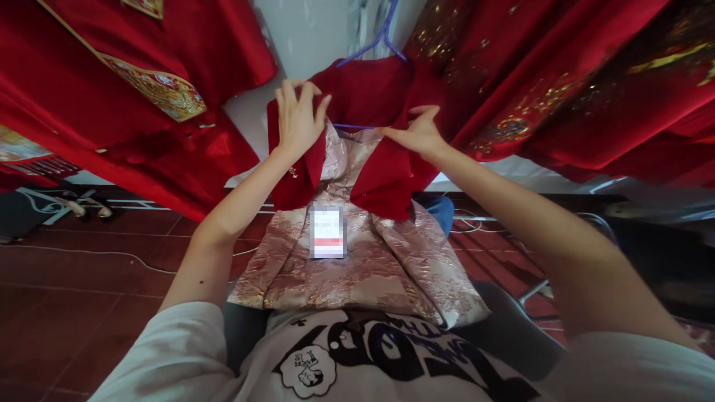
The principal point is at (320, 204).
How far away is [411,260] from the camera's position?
0.353 m

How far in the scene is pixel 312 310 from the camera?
10.97 inches

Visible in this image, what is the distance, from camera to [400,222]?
45.6 cm

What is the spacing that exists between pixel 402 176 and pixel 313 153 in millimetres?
192

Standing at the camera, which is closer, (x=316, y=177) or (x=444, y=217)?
(x=316, y=177)

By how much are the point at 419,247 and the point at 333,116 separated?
1.336 ft

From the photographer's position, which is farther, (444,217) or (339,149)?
(444,217)

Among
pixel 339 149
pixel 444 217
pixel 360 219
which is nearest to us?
pixel 339 149

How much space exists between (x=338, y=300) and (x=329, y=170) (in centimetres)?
31.3

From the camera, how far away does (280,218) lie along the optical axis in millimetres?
477

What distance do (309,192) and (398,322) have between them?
1.072ft

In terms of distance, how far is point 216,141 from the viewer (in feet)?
2.319

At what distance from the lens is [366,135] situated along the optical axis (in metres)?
0.397

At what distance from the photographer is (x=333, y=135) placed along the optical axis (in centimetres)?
35.4

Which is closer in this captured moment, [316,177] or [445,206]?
[316,177]

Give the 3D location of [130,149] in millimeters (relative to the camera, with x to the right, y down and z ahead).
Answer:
(-391, -151, 375)

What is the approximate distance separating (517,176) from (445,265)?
1.067 meters

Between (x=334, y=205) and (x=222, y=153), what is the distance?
1.904ft

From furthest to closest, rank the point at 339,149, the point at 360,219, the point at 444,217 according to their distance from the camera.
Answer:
the point at 444,217 > the point at 360,219 > the point at 339,149

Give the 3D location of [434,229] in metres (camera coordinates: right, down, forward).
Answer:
(0.275, 0.077, 0.444)

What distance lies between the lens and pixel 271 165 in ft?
0.910

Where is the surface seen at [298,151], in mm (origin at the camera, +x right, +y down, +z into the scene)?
(-36, -112, 288)

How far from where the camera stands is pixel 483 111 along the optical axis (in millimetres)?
295
